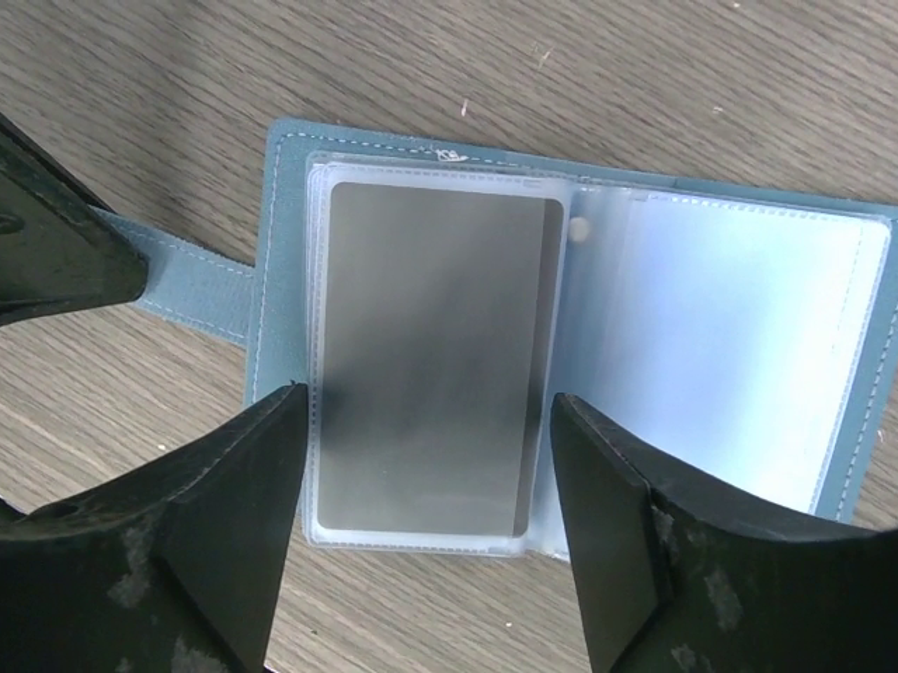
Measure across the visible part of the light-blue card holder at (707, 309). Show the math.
True span ≈ 19.6 cm
Edge pixels: (146, 309), (880, 414)
Span in the image = sqrt((880 - 146)^2 + (414 - 309)^2) = 741 px
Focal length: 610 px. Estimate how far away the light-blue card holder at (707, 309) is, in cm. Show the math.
Distance from the camera = focal length * true span / span in the image = 610 * 19.6 / 741 = 16.1 cm
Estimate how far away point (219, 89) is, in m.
0.161
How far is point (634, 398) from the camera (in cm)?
15.4
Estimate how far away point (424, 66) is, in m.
0.153
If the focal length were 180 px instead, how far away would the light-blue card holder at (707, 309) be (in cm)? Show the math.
Distance from the camera = focal length * true span / span in the image = 180 * 19.6 / 741 = 4.8 cm
